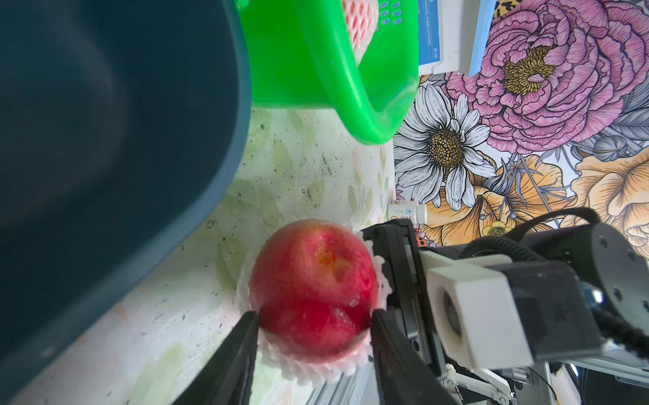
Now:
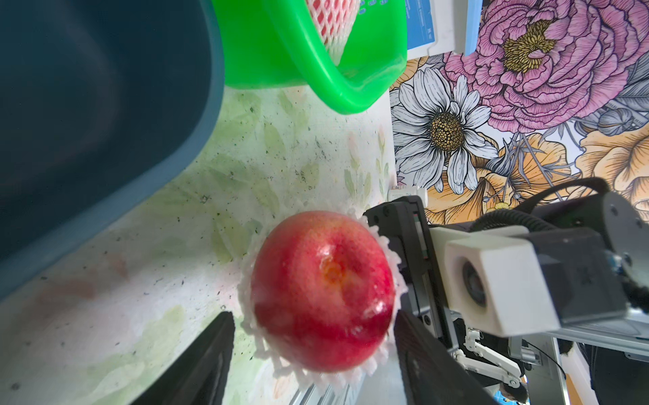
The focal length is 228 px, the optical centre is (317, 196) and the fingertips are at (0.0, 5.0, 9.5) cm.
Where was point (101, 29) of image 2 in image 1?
[111, 44]
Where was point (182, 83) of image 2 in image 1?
[202, 113]
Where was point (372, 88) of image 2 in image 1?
[394, 114]
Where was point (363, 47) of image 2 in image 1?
[377, 68]
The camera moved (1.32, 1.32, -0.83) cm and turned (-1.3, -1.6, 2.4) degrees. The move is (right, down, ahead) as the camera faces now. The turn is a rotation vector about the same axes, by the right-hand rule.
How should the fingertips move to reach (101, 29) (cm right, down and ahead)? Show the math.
Same point in image 1: (111, 44)
Lens distortion: small
Without the rotation = (111, 44) rotated by (1.3, 1.6, -2.4) degrees = (113, 49)
Shift in y = 49 − 29 = 20 px
Pixels from centre = 49 − 196 = -147 px
Depth = (focal length × move down − pixels from centre × move ahead) ÷ shift = (228 × 1.32 − (-147) × (-0.83)) ÷ 20 = (300.96 − 122.01) ÷ 20 = 178.95 ÷ 20 = 8.9 cm
Right of the camera ≈ -8.6 cm
Down from the camera ≈ -6.2 cm
Offset = (right, down, depth) − fingertips = (-8.6, -6.2, 8.9) − (0.0, 5.0, 9.5) = (-8.6, -11.2, -0.6) cm
Would closing now pinch that exact spot? no
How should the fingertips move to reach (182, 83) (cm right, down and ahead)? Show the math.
Same point in image 1: (202, 113)
Lens distortion: small
Without the rotation = (202, 113) rotated by (1.3, 1.6, -2.4) degrees = (206, 113)
Shift in y = 113 − 83 = 30 px
Pixels from centre = 113 − 196 = -83 px
Depth = (focal length × move down − pixels from centre × move ahead) ÷ shift = (228 × 1.32 − (-83) × (-0.83)) ÷ 30 = (300.96 − 68.89) ÷ 30 = 232.07 ÷ 30 = 7.7 cm
Right of the camera ≈ -4.6 cm
Down from the camera ≈ -3.6 cm
Offset = (right, down, depth) − fingertips = (-4.6, -3.6, 7.7) − (0.0, 5.0, 9.5) = (-4.6, -8.6, -1.8) cm
Would closing now pinch that exact spot? no
